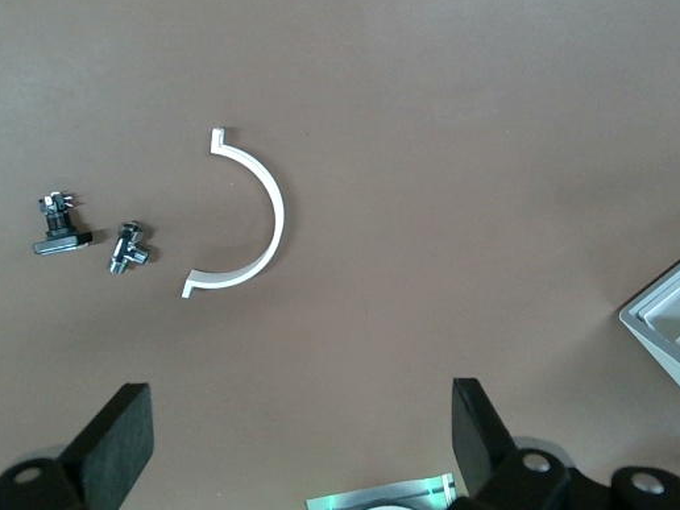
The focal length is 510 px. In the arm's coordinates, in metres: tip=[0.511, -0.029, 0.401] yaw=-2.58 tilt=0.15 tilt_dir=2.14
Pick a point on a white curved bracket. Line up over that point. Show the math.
White curved bracket: pixel (198, 278)
Where the gripper would land: (326, 169)
Error right in the image: about -0.146 m
Error up in the image: about -0.119 m
Image right, in the arm's axes = (cos(yaw), sin(yaw)) = (cos(-2.58), sin(-2.58)) = (-0.846, -0.533)
Image up, in the arm's axes = (-sin(yaw), cos(yaw)) = (0.533, -0.846)
Move = error right * image right + error up * image up = -0.146 * (-0.846, -0.533) + (-0.119) * (0.533, -0.846) = (0.060, 0.178) m
Target = tip + move = (0.511, -0.029) + (0.060, 0.178) = (0.571, 0.149) m
Length of the move = sqrt(0.060^2 + 0.178^2) = 0.188 m
Already lined up (within 0.02 m)? 0.188 >= 0.02, so no
